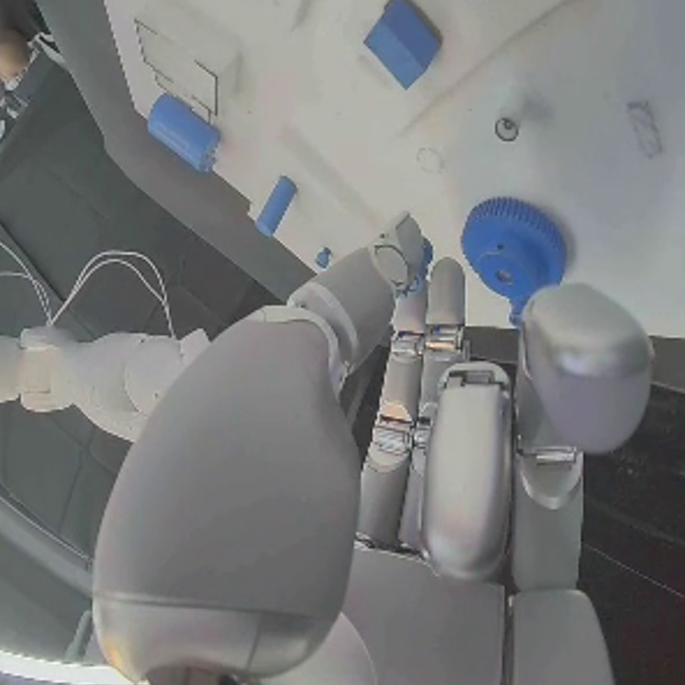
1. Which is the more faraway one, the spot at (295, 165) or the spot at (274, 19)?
the spot at (295, 165)
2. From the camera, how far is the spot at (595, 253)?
5.1 in
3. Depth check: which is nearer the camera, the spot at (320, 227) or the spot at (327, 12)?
the spot at (327, 12)
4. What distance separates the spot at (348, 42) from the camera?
4.7 in
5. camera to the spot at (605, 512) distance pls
20.6 in
